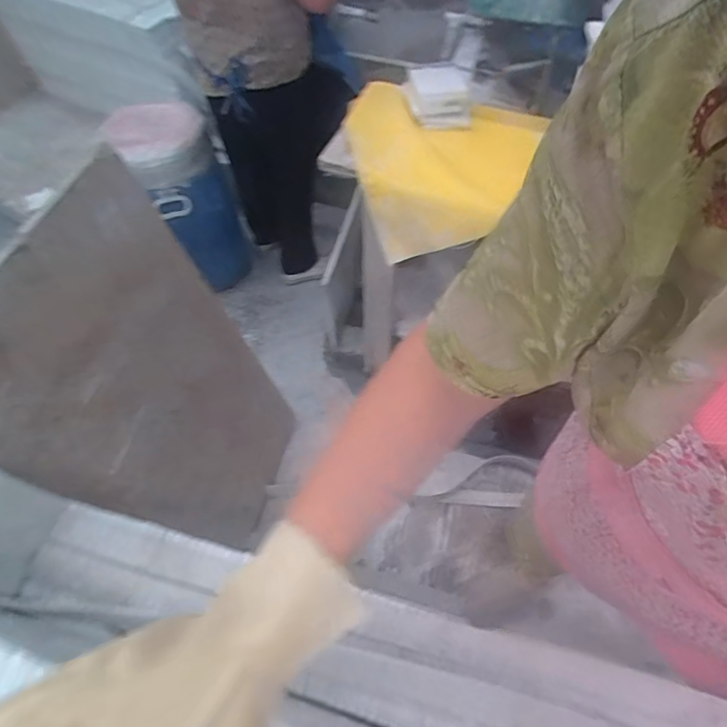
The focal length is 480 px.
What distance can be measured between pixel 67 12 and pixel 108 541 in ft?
5.628

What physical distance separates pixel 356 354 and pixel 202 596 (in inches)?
43.86

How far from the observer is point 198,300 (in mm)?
822

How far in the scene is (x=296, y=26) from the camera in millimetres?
1118

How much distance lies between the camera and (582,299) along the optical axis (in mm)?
204

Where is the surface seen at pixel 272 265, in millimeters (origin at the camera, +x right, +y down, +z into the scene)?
(-337, -361, 1761)

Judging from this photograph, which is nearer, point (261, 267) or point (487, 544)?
point (487, 544)

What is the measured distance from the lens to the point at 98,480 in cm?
67.6

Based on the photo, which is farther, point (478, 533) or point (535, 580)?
point (478, 533)

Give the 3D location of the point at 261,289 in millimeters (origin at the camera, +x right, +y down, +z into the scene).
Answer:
(-370, -267, 1728)

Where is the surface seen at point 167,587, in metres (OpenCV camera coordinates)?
(-0.200, 0.228, 0.486)

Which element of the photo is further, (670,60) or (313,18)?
(313,18)

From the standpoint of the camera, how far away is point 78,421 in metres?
0.630

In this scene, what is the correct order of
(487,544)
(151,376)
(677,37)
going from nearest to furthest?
(677,37)
(151,376)
(487,544)

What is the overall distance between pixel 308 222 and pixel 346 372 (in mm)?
769

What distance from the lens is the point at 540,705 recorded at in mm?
413

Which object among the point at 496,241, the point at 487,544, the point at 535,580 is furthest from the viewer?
the point at 487,544

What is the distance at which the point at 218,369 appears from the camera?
0.917m

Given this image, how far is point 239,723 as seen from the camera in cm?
22.0

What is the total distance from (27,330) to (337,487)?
1.486 ft

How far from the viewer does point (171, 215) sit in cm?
134.6

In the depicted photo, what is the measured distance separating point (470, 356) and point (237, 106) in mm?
1239
